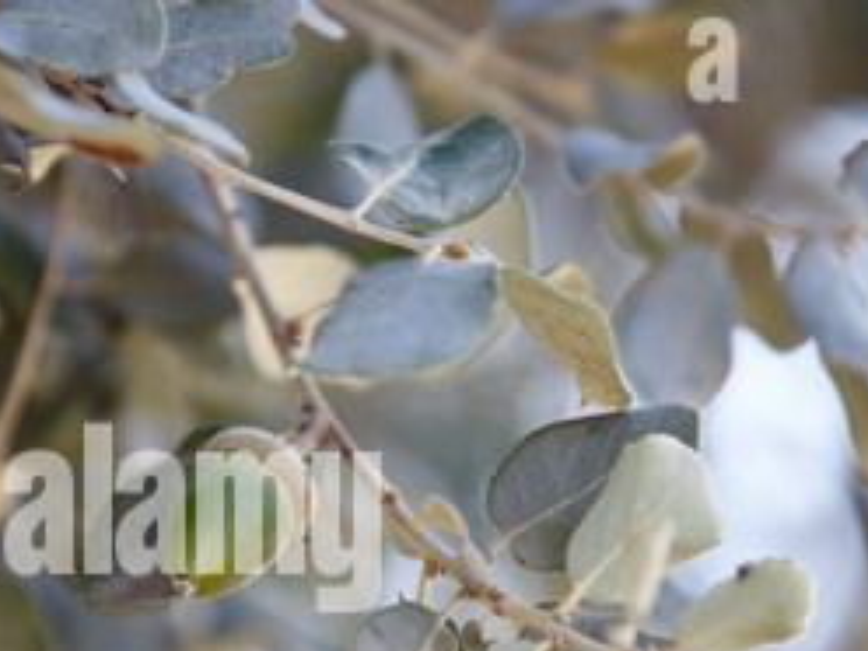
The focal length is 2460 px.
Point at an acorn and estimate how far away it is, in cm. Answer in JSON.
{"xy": [236, 512], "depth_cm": 25.6}
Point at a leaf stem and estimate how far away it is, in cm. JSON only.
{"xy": [376, 477], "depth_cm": 25.9}
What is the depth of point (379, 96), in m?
0.366
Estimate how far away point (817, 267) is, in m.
0.327
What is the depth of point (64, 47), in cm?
25.5
